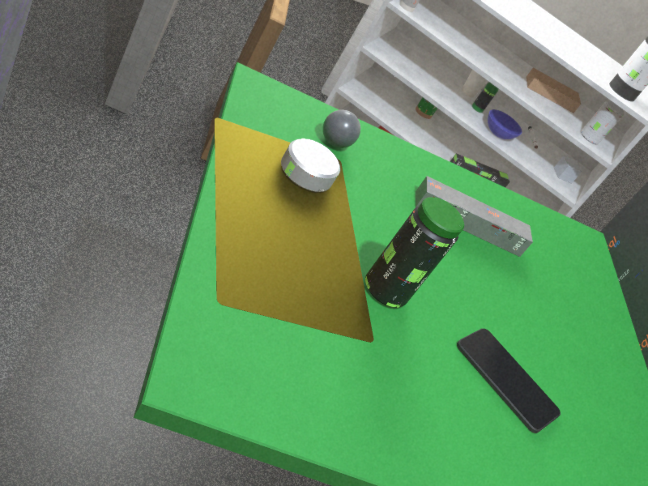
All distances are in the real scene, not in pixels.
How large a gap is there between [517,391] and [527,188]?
1.853 meters

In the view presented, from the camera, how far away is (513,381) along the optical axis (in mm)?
1137

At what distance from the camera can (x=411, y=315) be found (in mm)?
1147

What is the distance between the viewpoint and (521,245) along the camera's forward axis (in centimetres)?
137.4

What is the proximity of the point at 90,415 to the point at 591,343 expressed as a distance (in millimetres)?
1125

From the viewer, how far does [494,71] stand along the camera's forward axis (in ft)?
8.403

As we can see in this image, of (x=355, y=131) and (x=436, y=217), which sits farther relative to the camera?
(x=355, y=131)

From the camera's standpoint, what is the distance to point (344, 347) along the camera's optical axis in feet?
3.415

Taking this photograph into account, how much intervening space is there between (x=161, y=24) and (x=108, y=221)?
0.624 metres

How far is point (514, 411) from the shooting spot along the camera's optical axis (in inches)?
43.39

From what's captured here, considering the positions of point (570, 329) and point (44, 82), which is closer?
point (570, 329)

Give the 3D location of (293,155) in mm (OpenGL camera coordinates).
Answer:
(-44, 128, -1224)

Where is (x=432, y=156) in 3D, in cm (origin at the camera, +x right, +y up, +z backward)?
(19.1, 15.3, -149.2)

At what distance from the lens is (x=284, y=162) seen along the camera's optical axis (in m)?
1.238

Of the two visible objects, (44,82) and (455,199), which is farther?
(44,82)

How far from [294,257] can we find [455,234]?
0.215 meters

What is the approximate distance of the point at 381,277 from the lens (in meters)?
1.114
